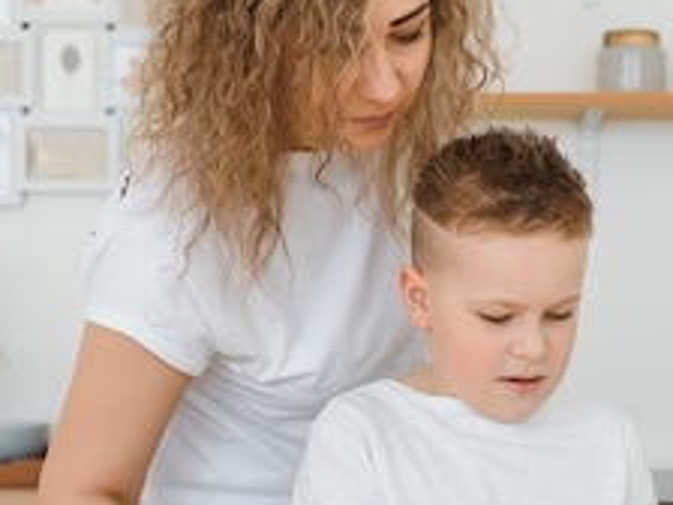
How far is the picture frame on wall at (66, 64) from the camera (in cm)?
297.3
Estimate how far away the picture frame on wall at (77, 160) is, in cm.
296.5
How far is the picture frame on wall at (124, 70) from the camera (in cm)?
297.5
